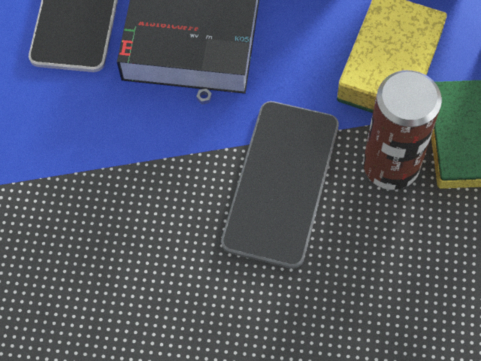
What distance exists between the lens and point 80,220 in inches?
36.93

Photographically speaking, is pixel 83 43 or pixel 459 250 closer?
pixel 459 250

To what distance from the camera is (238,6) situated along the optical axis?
99.0 cm

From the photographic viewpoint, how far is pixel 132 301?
904 millimetres

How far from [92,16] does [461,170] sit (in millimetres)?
395

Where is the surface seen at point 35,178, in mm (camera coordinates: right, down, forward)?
(-193, -2, 957)

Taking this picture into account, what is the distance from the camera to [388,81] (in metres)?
0.839

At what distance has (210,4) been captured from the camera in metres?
0.991

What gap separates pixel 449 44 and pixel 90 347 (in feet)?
1.495

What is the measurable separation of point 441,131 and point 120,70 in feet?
1.018

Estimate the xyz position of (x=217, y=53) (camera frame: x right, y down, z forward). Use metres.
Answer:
(-0.022, -0.121, 0.968)

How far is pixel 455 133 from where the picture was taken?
0.941 meters

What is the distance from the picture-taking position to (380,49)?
96.8 centimetres

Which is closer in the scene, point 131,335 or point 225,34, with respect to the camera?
point 131,335

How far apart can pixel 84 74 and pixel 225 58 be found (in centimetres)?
14.5

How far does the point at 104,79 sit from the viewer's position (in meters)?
1.000

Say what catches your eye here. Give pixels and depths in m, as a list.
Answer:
- nut (204, 92): 0.988 m
- sponge (389, 48): 0.968 m

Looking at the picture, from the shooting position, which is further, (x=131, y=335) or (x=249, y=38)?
(x=249, y=38)
